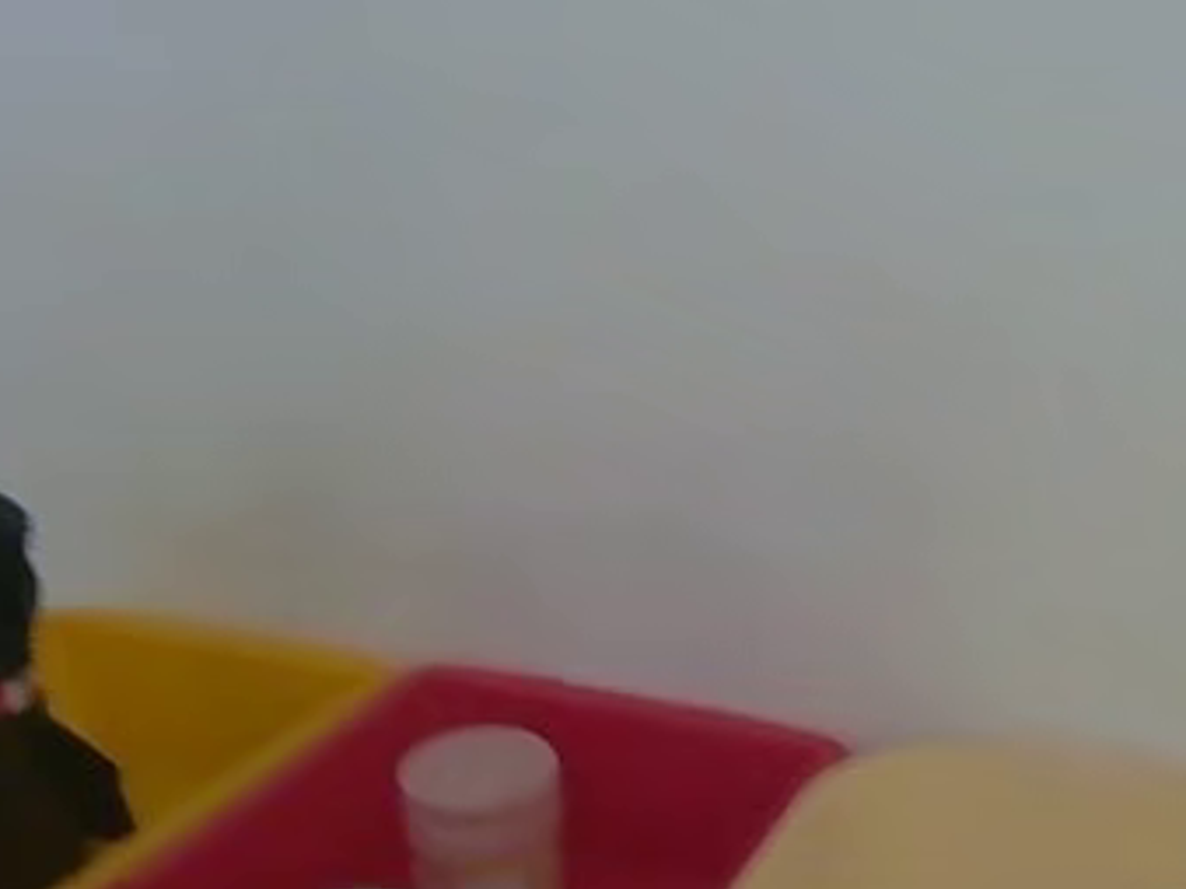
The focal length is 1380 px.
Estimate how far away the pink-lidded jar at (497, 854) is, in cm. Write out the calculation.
True size ~ 4.6 cm
Edge pixels: (414, 869), (559, 844)
Size in the image = sqrt((559 - 414)**2 + (869 - 844)**2) = 147 px
Depth = focal length * true size / size in the image = 1380 * 4.6 / 147 = 43.2 cm
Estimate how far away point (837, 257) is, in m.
0.427
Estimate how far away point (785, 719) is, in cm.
50.2
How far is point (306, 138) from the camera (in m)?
0.477
